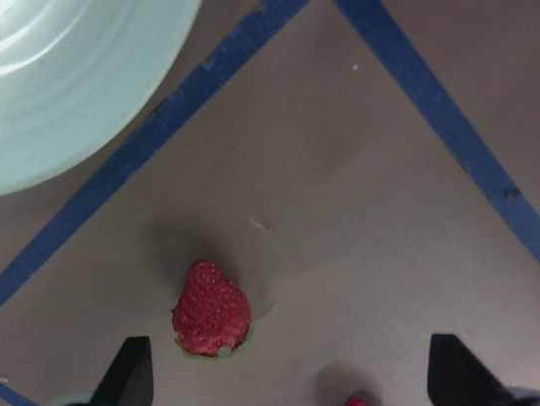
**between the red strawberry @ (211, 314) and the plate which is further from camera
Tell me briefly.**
The red strawberry is more distant.

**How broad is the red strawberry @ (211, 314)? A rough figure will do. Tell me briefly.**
I'd estimate 3 cm.

